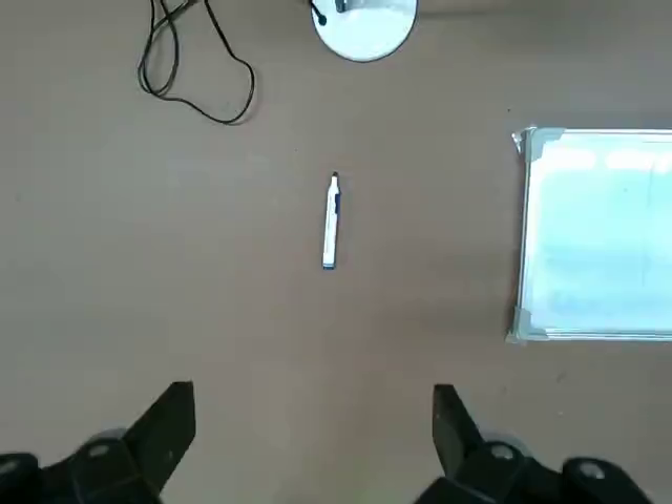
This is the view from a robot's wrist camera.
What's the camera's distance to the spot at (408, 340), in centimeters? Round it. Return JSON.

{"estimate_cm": 60}

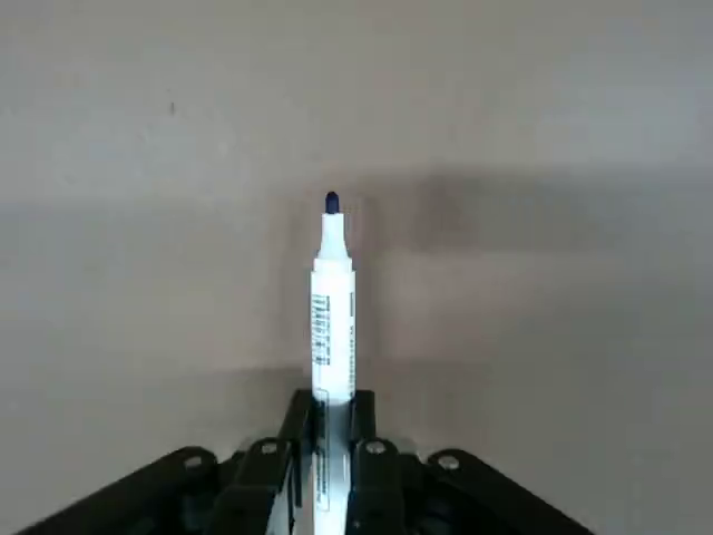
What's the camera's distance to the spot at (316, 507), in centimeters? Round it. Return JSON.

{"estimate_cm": 15}

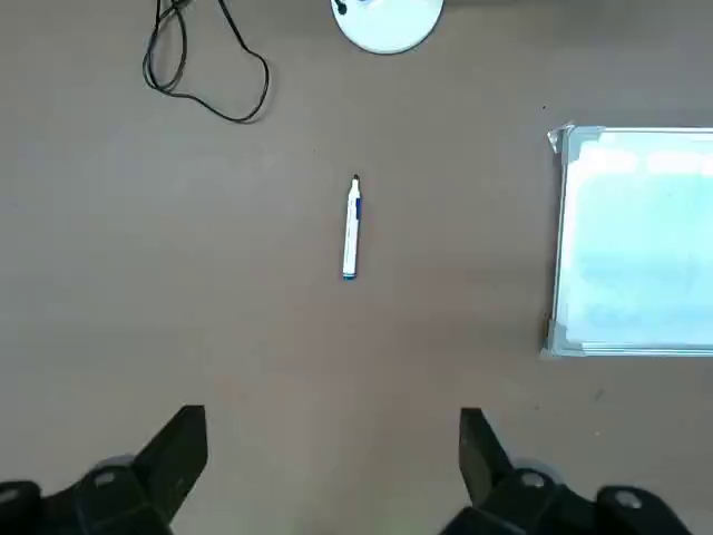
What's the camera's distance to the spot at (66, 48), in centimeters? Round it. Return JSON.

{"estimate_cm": 56}

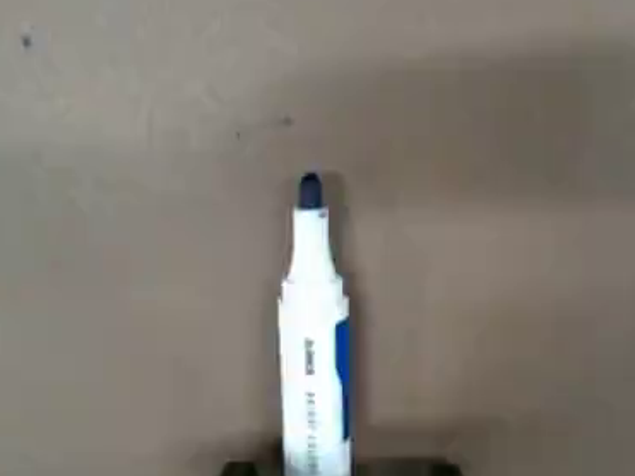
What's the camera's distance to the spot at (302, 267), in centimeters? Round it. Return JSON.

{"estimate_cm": 13}

